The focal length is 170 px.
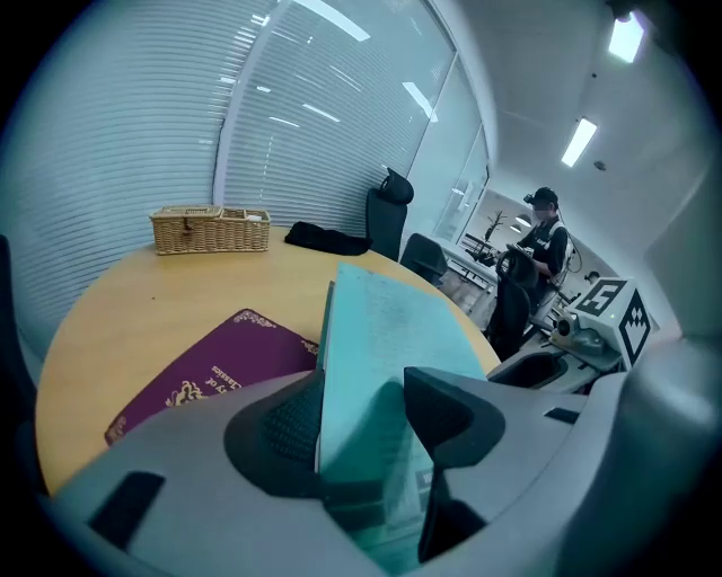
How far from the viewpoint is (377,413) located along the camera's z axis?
0.084 metres

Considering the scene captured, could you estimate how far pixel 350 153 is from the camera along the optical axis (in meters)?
0.680

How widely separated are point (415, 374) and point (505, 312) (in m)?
0.867

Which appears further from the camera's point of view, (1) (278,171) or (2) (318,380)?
(1) (278,171)

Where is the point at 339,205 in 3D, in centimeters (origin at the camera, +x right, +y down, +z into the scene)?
(-12.2, -43.2, 83.0)

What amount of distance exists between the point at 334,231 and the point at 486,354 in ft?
2.100

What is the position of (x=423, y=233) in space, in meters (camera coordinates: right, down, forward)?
(0.678, -0.607, 1.781)

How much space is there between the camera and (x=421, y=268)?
1.235m

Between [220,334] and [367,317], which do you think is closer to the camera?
[367,317]

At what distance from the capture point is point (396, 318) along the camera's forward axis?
0.128 m

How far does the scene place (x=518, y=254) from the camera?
1.882 ft

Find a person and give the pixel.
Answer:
(542, 242)

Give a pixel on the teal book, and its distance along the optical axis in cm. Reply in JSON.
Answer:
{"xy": [384, 326], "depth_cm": 11.9}

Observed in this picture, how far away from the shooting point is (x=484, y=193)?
9.534 feet

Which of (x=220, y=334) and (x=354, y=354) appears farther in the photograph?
(x=220, y=334)

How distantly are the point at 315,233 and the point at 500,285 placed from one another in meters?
0.862

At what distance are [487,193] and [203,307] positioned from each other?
453.6cm

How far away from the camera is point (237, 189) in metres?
0.468

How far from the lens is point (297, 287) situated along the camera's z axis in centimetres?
34.3
